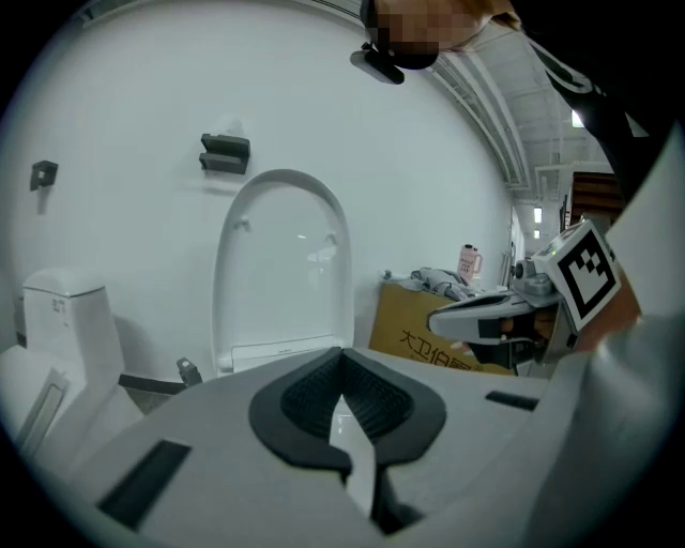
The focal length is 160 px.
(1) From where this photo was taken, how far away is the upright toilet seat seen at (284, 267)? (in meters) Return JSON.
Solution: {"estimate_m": 0.425}
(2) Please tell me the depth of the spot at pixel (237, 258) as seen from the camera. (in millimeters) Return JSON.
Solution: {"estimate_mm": 355}
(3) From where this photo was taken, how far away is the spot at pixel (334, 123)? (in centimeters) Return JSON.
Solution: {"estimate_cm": 60.2}
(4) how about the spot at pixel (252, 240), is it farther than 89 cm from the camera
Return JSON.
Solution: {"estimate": false}
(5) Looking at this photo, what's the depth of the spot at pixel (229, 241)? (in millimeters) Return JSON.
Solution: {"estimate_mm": 335}
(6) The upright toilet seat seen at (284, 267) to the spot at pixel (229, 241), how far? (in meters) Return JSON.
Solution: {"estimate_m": 0.153}
